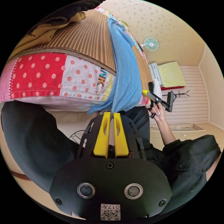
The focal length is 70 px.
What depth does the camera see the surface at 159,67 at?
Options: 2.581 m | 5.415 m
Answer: 2.581 m
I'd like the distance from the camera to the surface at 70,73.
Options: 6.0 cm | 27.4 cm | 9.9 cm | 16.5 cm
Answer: 16.5 cm
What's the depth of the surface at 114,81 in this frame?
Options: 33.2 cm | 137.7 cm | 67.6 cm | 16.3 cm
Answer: 33.2 cm
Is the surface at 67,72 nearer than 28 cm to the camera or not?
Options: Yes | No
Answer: Yes
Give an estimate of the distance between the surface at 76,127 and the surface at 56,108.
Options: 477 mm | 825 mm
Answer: 825 mm
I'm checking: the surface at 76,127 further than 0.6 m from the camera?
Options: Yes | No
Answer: Yes
